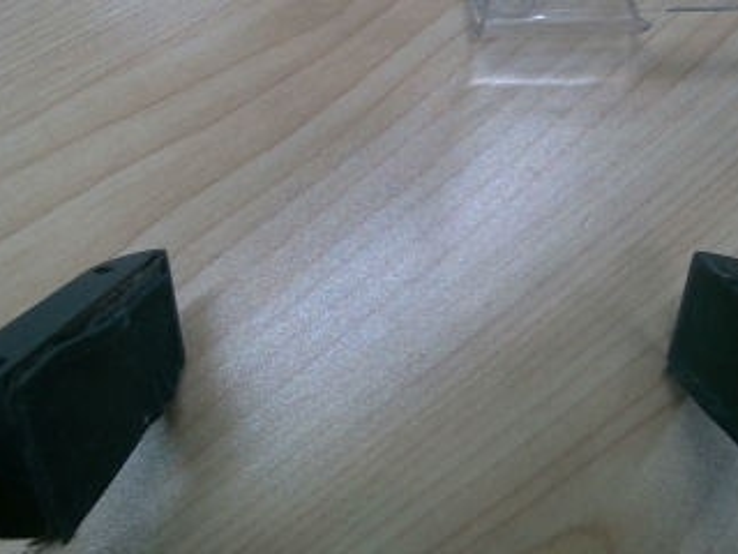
Is the distance from the camera to pixel x=81, y=418 greater than the distance to pixel x=68, y=88?
1. No
2. Yes
1
Who's farther from the camera here, pixel x=437, y=54 or pixel x=118, y=352?
1. pixel x=118, y=352
2. pixel x=437, y=54
2
How much distance separates the camera from pixel x=335, y=432?
1. 12 in
2. 5 in
3. 4 in
4. 8 in
3
What's the distance from my viewpoint to pixel x=695, y=218?
1. 4 in
2. 9 in
1
What's the depth of pixel x=160, y=513 in this frame?
1. 4 in
2. 2 in
3. 6 in
1
